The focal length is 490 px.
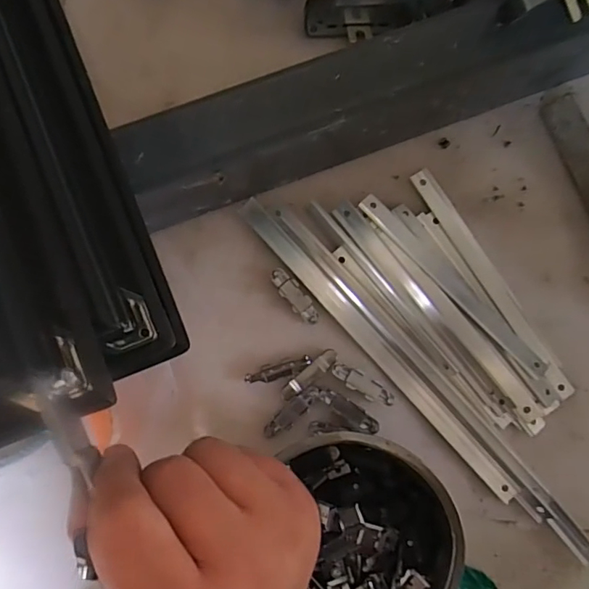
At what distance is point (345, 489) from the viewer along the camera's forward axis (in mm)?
398

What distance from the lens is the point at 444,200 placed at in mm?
459

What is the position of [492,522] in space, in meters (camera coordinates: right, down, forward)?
(0.177, 0.204, 0.439)

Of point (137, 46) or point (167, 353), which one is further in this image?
point (137, 46)

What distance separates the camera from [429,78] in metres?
0.371

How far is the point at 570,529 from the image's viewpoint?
0.429m

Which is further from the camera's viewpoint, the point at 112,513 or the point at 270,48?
the point at 270,48

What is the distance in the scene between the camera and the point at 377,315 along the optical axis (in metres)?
0.441

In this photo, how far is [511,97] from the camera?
0.464m

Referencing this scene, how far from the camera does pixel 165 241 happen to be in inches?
17.87

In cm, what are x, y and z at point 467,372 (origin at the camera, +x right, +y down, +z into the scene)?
(15.3, 6.9, 43.3)

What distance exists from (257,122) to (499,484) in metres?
0.365

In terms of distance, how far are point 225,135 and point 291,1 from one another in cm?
21.0

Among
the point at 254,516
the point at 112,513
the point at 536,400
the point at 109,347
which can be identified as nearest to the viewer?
the point at 112,513

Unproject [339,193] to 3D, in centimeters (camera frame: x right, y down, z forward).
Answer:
(4.3, -9.6, 46.5)

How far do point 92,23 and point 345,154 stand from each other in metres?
0.271

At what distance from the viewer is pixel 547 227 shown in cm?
46.6

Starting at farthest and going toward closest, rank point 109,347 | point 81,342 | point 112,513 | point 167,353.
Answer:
point 167,353 > point 109,347 > point 81,342 > point 112,513

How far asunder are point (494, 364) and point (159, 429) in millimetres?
299

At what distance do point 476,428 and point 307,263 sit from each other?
8.23 inches

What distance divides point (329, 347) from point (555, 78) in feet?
1.072

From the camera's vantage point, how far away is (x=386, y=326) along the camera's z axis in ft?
1.444

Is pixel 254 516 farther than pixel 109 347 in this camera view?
No
